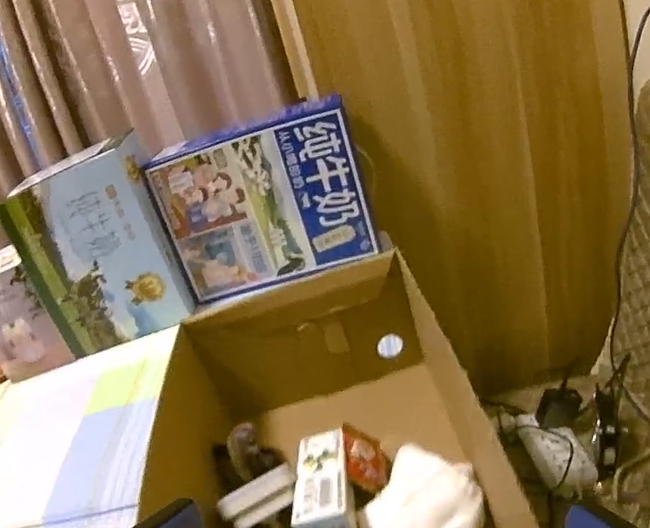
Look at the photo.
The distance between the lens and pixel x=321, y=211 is 76.8 cm.
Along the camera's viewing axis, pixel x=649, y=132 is 70.7 cm out.
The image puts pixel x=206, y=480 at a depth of 42.7 cm.
